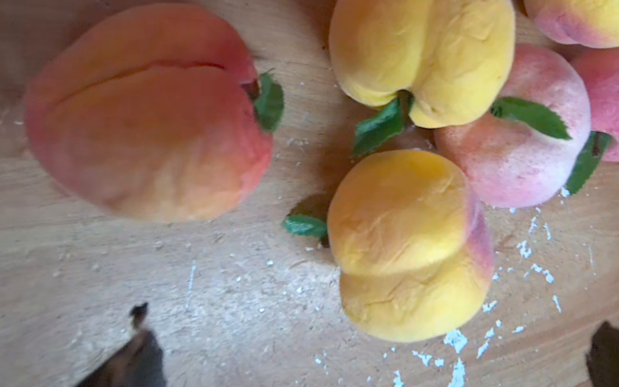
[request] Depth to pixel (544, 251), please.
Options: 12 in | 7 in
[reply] 12 in
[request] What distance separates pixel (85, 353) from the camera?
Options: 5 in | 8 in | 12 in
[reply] 8 in
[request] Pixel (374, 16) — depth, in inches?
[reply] 6 in
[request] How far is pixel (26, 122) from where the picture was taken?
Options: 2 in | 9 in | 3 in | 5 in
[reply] 5 in
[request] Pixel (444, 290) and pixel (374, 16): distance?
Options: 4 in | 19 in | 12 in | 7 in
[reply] 4 in
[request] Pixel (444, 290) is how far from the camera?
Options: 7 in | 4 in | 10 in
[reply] 7 in
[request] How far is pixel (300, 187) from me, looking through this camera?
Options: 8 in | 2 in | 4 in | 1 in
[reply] 8 in
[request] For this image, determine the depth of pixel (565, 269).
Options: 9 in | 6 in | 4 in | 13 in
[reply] 13 in
